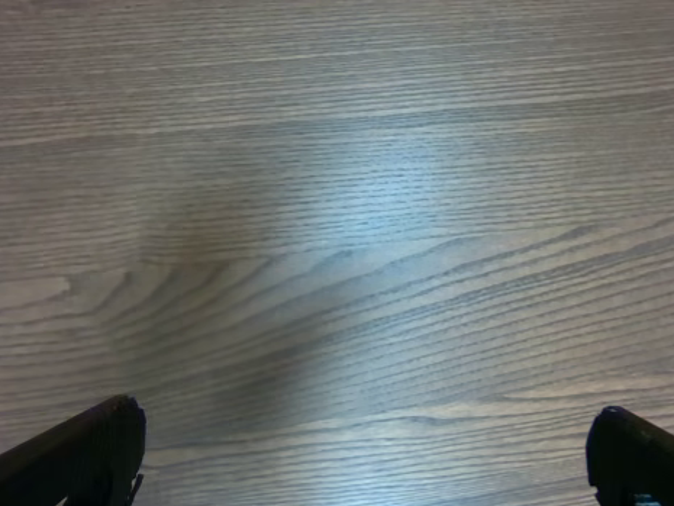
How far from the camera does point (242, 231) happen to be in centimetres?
32.8

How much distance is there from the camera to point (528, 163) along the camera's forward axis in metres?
0.340

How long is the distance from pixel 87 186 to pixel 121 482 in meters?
0.276

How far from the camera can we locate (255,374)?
331mm

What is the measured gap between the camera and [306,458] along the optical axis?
1.099ft

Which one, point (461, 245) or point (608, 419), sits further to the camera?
point (461, 245)

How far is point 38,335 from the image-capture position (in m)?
0.322

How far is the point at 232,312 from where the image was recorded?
0.329 m

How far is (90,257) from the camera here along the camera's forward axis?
0.322 meters

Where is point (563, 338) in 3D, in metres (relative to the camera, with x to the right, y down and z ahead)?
(0.172, 0.065, 0.345)

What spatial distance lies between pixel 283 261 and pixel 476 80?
7.49 inches

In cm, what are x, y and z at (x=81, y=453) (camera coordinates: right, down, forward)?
(-4.1, 3.2, 7.8)

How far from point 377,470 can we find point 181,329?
0.171 metres

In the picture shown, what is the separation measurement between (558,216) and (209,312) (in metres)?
0.262

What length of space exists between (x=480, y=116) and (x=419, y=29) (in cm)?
7.5

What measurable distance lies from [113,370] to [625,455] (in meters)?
0.320

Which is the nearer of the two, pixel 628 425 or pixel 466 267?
pixel 628 425

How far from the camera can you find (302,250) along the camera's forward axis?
33.1 centimetres

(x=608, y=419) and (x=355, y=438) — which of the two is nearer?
(x=608, y=419)

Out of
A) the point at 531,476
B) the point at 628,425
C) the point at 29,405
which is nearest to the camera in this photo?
the point at 628,425

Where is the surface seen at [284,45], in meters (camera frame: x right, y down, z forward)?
(-0.035, -0.142, 0.327)

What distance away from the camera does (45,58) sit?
1.042 feet

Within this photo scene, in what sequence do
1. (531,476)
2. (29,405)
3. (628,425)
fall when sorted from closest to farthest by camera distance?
(628,425) → (29,405) → (531,476)
